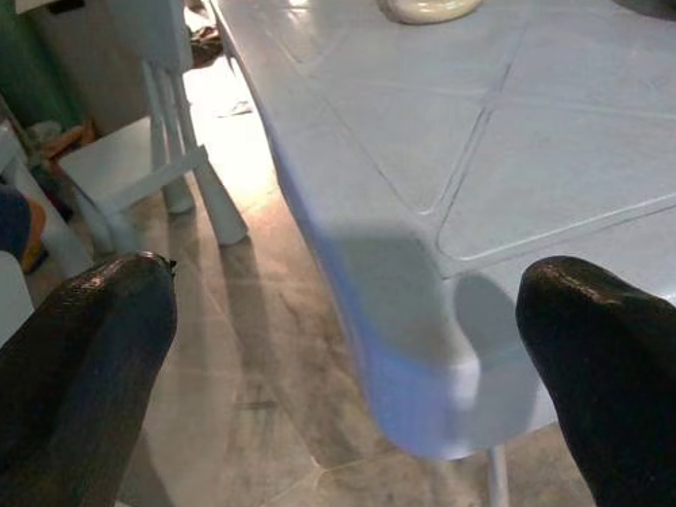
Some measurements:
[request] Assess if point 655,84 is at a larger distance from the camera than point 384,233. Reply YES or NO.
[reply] YES
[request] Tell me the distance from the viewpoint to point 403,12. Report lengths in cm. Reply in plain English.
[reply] In camera coordinates, point 403,12 has a depth of 33.0 centimeters.
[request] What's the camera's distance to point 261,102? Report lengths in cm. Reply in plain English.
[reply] The camera is separated from point 261,102 by 28.5 centimeters.
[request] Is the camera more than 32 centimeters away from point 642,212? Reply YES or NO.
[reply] NO
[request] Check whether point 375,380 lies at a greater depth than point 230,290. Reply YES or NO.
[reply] NO
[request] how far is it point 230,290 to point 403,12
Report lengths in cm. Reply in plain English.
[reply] Measured point to point, point 230,290 and point 403,12 are 95.6 centimeters apart.
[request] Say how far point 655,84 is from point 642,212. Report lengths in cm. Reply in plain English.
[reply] The 3D distance between point 655,84 and point 642,212 comes to 9.3 centimeters.
